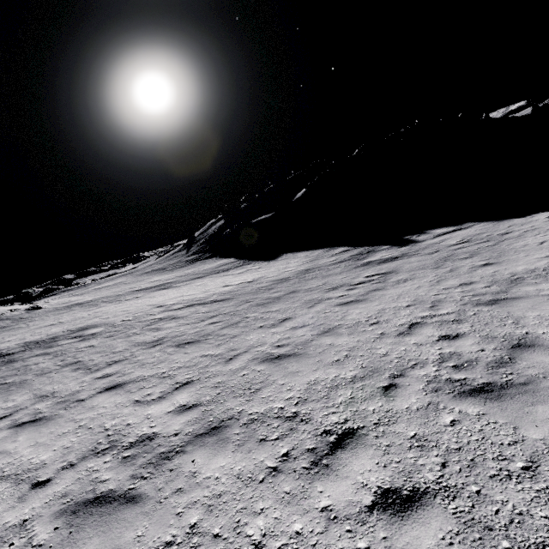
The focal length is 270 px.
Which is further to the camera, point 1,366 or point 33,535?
point 1,366

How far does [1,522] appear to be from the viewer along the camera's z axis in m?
3.78

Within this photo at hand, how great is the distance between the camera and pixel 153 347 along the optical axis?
986cm

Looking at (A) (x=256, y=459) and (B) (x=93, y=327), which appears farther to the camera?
(B) (x=93, y=327)

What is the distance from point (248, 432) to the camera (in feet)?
14.6

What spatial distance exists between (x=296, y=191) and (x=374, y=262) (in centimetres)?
4413

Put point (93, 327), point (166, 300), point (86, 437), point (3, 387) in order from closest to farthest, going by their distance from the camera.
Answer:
point (86, 437), point (3, 387), point (93, 327), point (166, 300)

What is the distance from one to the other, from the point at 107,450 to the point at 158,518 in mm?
2101

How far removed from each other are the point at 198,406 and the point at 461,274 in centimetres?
1000

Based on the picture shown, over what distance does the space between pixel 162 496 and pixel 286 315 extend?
6.96 metres

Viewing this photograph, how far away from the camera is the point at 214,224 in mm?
75750

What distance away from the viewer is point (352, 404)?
4582 millimetres

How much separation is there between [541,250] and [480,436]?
34.6 feet

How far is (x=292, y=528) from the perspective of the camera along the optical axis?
113 inches

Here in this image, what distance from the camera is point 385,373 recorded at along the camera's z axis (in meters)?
5.23

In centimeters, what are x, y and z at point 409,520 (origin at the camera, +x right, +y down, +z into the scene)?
(134, 243, 271)

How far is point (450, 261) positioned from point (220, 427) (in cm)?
1191

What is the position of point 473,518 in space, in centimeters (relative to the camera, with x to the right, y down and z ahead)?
(190, 232, 261)

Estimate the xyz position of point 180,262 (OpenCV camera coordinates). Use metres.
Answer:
(-17.08, -2.11, 49.91)

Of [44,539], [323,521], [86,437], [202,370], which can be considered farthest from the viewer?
[202,370]

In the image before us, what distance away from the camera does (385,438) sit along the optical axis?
147 inches

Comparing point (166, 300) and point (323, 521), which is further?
point (166, 300)

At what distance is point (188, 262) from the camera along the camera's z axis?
46.8m
